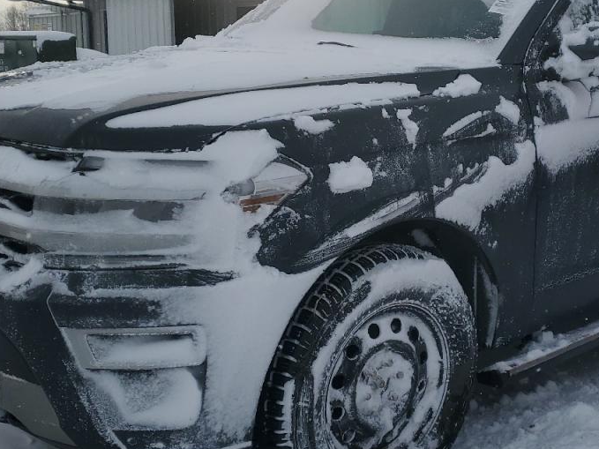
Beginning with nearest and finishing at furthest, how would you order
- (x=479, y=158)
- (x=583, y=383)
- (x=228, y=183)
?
(x=228, y=183) → (x=479, y=158) → (x=583, y=383)

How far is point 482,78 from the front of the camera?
107 inches

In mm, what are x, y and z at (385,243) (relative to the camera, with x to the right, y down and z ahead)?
(264, 57, 2581)

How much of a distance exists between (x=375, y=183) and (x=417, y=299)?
0.40 metres

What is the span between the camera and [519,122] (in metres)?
2.77

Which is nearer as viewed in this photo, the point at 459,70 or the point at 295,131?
the point at 295,131

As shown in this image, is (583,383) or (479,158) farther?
(583,383)

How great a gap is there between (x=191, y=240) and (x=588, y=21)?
186cm

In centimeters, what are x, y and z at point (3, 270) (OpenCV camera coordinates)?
(-75, 12, 225)

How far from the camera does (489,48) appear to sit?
288 centimetres

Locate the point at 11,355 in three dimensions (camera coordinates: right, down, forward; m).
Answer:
(-0.73, 0.33, 2.24)

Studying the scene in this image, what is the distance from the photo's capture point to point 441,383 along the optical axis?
268cm

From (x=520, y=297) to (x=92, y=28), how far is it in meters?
18.2

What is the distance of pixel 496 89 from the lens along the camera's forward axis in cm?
273

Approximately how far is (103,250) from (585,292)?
1.86 meters

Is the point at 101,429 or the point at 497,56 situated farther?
the point at 497,56

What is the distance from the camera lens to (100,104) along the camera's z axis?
2229 mm

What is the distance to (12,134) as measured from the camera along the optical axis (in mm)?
2300

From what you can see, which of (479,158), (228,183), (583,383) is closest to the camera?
(228,183)

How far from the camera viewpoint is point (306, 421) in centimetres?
233

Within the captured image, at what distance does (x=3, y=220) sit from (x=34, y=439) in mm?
1151

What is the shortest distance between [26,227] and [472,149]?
4.38 ft

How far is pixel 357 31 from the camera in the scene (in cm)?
340
